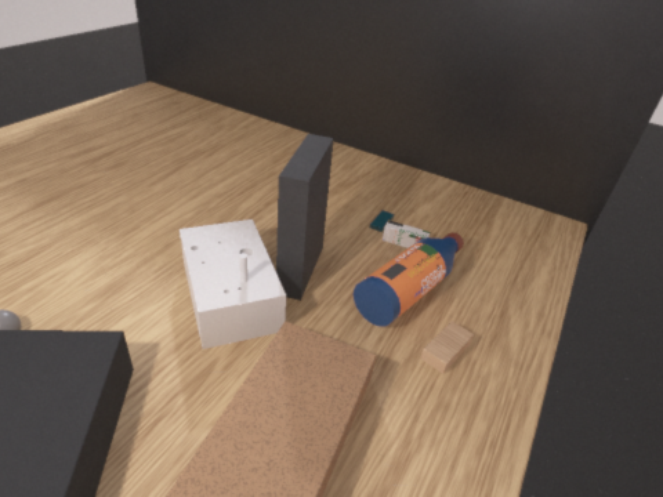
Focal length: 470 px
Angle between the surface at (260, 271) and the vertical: 90°
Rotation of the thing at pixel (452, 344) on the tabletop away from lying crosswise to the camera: 48°
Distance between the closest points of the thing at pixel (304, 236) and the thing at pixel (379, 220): 10.0 cm
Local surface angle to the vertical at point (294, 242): 0°
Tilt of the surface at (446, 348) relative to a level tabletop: 1°
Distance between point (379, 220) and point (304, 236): 25.1 cm
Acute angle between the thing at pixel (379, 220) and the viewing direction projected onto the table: 24°
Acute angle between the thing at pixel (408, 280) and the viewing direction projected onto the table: 38°
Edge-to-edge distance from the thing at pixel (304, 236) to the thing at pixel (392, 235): 10.1 cm
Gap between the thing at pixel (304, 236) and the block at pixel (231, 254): 0.7 cm
